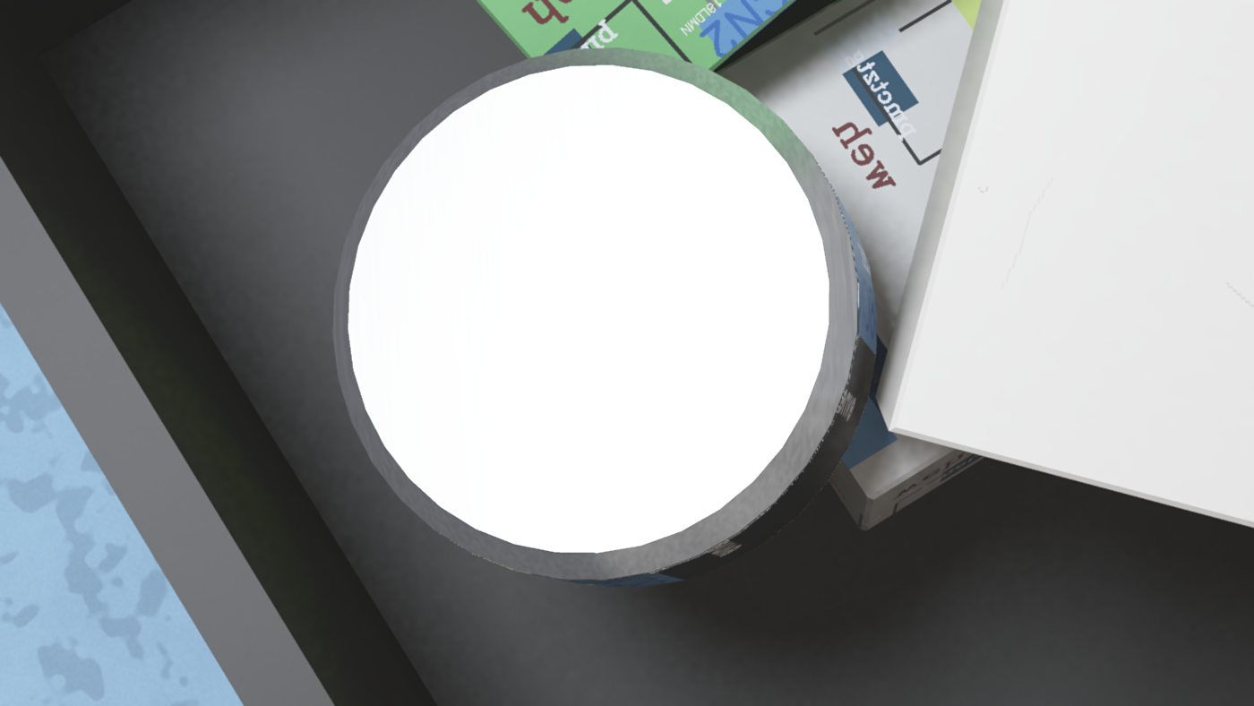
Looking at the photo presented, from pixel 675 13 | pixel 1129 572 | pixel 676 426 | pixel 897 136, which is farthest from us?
pixel 1129 572

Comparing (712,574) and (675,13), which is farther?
(712,574)

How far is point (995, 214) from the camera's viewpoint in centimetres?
33.9

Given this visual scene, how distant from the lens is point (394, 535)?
52.7 cm

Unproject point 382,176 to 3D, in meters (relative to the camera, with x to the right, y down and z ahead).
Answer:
(-0.039, -0.029, 0.391)

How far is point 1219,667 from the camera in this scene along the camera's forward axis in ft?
1.717

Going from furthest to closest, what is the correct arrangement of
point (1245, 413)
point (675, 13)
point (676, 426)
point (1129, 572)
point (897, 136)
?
point (1129, 572)
point (897, 136)
point (675, 13)
point (676, 426)
point (1245, 413)

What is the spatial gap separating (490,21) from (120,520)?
137 millimetres

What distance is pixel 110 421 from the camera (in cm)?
36.2

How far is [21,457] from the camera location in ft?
1.746

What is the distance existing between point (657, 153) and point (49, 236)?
0.308ft

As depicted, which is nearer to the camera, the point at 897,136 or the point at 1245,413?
the point at 1245,413

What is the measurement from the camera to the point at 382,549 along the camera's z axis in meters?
0.527

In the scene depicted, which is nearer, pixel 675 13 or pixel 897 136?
pixel 675 13

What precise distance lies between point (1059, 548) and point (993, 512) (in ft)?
0.053

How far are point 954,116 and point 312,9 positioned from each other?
0.190m

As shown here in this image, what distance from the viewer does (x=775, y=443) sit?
0.369 m

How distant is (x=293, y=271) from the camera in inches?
21.03

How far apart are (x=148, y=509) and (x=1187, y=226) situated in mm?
156

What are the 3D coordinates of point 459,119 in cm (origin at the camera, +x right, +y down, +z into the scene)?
(-2.7, -3.7, 38.7)

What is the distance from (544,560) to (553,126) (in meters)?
0.068

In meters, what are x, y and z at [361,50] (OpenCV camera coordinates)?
(-0.059, -0.067, 0.540)

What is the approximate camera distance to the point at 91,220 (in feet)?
1.439
